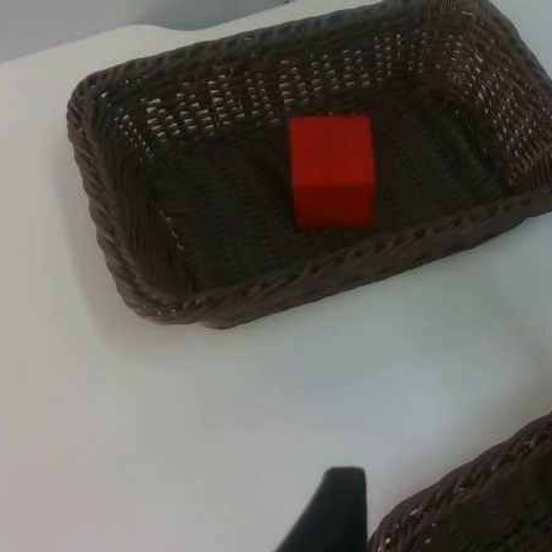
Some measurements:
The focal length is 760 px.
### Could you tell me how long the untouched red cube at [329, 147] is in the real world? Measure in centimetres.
It measures roughly 6.7cm.

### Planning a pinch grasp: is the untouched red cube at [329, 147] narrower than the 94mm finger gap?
Yes.

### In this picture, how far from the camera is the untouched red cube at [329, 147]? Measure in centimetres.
The camera is 45.5cm from the untouched red cube at [329, 147].

